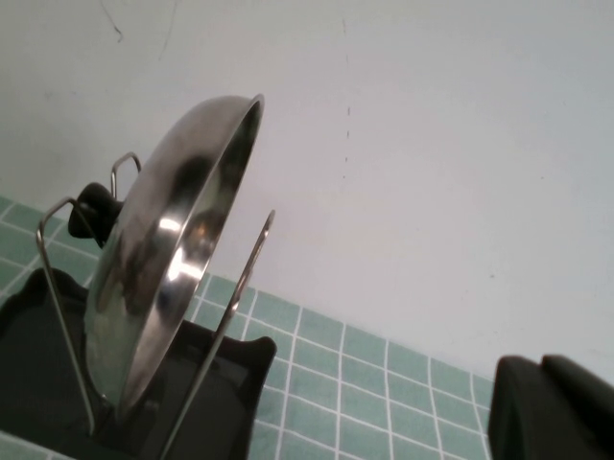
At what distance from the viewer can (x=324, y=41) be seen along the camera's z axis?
0.472m

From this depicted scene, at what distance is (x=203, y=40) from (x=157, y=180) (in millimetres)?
236

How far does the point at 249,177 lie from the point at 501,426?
44.4 centimetres

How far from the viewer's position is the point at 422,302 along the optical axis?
0.597 m

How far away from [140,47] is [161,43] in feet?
0.059

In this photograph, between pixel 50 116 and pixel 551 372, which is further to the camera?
pixel 50 116

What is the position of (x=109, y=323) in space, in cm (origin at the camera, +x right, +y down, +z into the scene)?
(-9.4, 3.9, 28.3)

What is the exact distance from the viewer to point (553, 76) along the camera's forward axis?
18.75 inches

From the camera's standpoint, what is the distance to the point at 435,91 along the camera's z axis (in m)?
0.487

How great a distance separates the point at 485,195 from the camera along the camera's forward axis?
0.533 meters

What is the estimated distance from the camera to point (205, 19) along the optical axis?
466 millimetres

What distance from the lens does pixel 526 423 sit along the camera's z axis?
91 millimetres

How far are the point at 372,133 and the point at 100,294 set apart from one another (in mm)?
300

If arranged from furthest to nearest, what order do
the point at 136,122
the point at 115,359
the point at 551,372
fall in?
1. the point at 136,122
2. the point at 115,359
3. the point at 551,372

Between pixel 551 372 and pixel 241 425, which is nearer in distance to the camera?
pixel 551 372

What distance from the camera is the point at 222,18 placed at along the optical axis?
46.6 centimetres

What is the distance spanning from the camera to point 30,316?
0.448 meters

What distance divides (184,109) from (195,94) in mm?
17

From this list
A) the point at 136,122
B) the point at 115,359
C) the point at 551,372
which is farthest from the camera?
the point at 136,122

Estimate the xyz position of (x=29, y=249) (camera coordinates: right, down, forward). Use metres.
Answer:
(-0.240, 0.006, 0.511)

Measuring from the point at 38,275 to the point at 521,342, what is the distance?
0.470 metres

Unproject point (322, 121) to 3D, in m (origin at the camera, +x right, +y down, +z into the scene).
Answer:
(0.015, -0.106, 0.505)

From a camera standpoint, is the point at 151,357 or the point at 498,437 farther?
the point at 151,357
